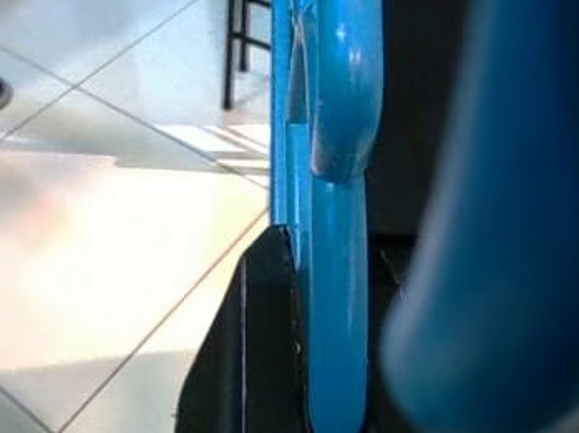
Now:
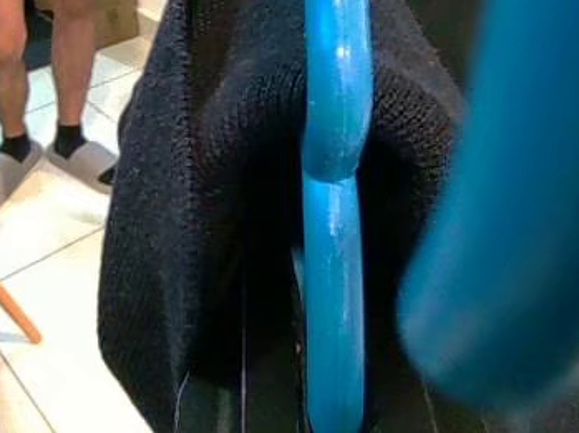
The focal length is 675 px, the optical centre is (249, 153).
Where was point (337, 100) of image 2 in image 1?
moved
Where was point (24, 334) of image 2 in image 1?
out of view
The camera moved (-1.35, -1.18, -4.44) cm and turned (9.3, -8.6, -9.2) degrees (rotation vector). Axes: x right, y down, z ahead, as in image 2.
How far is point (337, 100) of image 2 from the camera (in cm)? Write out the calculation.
Match in image 1: it moved, so can't triangulate
Depth by eye ≈ 6.2 cm
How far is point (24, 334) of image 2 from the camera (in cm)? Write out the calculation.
Match in image 1: out of view, so can't triangulate
Depth by eye ≈ 113.6 cm
